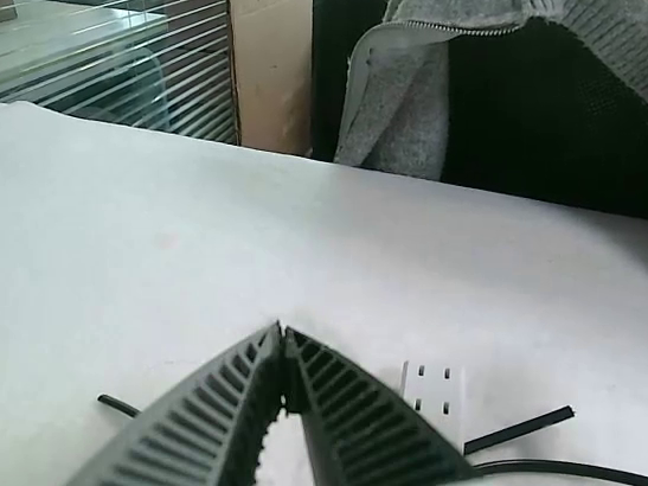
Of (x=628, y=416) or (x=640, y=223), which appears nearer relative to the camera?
(x=628, y=416)

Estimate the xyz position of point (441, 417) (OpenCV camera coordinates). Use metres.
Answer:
(0.054, 0.080, 0.248)

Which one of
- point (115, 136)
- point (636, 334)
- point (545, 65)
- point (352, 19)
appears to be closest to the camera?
point (636, 334)

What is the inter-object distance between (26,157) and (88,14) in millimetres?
406

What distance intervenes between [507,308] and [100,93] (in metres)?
0.70

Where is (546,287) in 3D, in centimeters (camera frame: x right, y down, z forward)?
(14.7, 2.9, 35.9)

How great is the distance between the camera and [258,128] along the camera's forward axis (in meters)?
1.24

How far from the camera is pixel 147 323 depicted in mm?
310

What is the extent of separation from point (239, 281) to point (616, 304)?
0.794 feet

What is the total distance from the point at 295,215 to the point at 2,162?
26.6 cm

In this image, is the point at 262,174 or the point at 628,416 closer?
the point at 628,416

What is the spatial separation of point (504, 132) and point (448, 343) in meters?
0.25

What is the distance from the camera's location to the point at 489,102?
469mm

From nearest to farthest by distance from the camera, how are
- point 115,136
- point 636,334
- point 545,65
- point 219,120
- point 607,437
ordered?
1. point 607,437
2. point 636,334
3. point 545,65
4. point 115,136
5. point 219,120

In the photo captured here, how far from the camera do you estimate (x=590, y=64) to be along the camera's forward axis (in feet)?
1.34

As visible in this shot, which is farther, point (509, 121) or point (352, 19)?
point (352, 19)

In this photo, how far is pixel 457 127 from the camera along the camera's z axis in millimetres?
506

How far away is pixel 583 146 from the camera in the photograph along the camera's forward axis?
0.45m

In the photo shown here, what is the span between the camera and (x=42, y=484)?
22.7 centimetres

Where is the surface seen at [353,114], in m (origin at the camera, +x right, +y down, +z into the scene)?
(0.026, -0.112, 0.465)

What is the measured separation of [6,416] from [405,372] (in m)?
0.19

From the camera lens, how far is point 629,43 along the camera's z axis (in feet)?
1.18

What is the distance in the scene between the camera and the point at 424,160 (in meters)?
0.50
